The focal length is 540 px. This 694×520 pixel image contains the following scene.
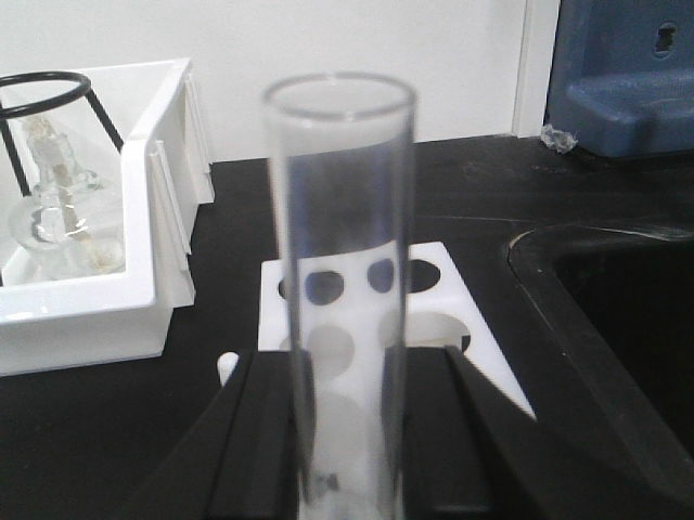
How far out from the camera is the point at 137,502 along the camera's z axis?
0.220 ft

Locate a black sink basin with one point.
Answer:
(630, 325)

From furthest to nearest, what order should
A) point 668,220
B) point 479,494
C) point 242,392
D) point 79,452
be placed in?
point 668,220
point 79,452
point 242,392
point 479,494

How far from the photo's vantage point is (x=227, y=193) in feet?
1.52

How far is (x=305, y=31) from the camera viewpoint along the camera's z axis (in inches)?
18.61

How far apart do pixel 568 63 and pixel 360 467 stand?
0.47 meters

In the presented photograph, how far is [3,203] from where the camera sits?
1.219 feet

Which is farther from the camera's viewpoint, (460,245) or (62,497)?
(460,245)

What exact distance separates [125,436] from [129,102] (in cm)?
26.4

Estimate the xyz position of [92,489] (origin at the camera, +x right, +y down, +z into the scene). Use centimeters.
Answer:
(-11.0, 10.6, 23.4)

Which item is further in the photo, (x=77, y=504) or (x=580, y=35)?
(x=580, y=35)

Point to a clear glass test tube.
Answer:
(342,218)

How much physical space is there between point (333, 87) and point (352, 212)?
23mm

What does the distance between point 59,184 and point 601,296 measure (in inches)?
14.41

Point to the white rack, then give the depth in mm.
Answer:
(445, 288), 181 mm

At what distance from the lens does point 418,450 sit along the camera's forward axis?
79 millimetres

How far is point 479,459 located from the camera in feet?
0.26

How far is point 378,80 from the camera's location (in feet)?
1.64

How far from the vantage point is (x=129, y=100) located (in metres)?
0.42

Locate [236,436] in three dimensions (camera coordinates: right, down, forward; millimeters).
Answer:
(-17, 29, 83)
